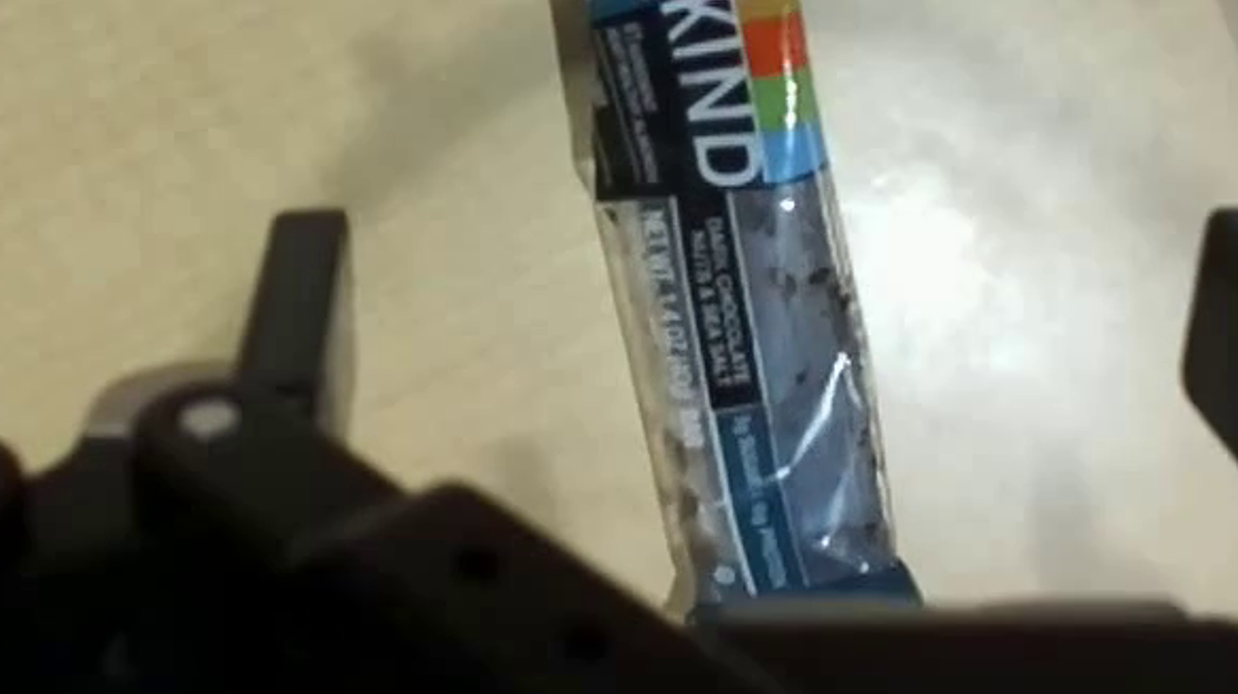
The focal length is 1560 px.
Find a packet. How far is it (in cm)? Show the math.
Position in the image: (725, 264)
Endpoints: (601, 237), (832, 193)
Size in pixels = sqrt((832 - 601)^2 + (237 - 193)^2) = 235 px
Real size ≈ 4.0 cm
Depth = focal length * real size / size in pixels = 1560 * 4.0 / 235 = 26.6 cm
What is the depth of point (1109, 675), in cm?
9.2
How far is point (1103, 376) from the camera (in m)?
0.290
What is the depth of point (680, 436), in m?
0.276
